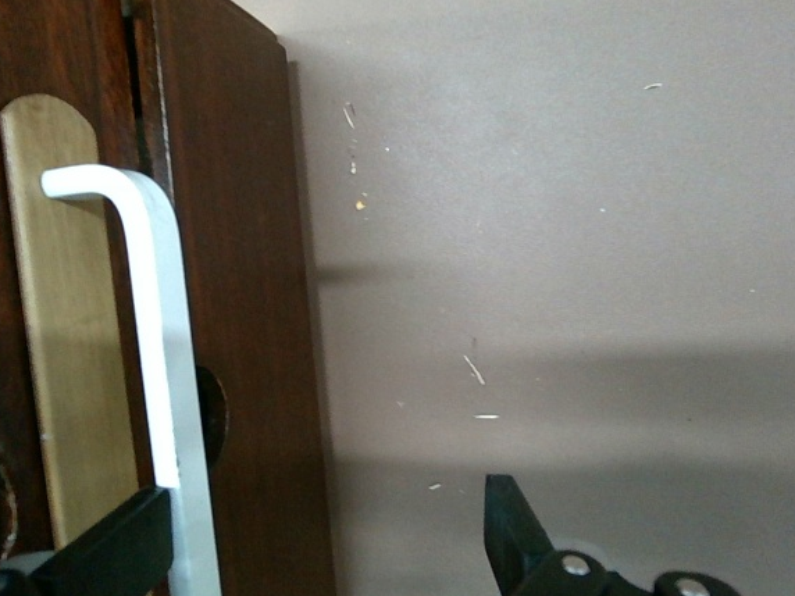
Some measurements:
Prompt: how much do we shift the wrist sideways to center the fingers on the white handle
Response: 4.5 centimetres to the left

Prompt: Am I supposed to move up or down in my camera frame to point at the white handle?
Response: up

